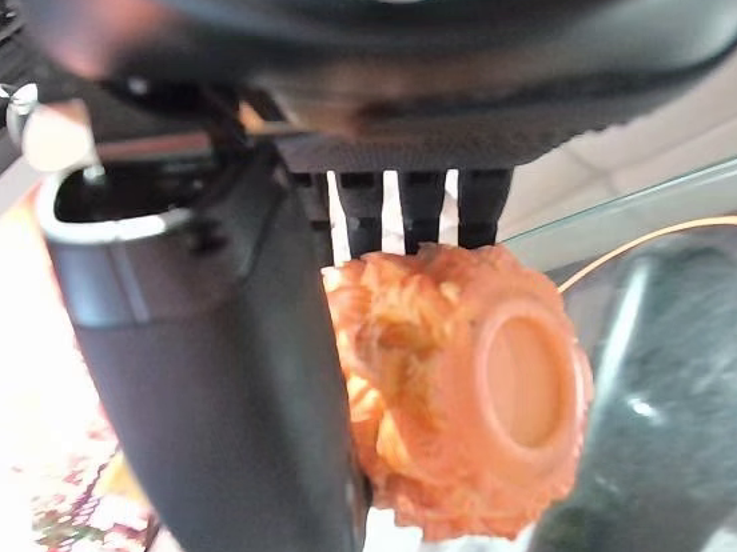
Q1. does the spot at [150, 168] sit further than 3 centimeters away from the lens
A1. yes

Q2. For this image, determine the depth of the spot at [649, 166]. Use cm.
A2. I'd estimate 51.2 centimeters.

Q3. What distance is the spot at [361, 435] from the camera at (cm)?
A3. I'd estimate 9.7 centimeters.

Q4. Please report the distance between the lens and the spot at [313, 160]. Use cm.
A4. Around 7.9 centimeters.

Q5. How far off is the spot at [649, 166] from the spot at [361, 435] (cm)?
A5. It comes to 58.2 centimeters.

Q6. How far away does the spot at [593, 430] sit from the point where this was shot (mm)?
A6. Looks like 252 millimeters.

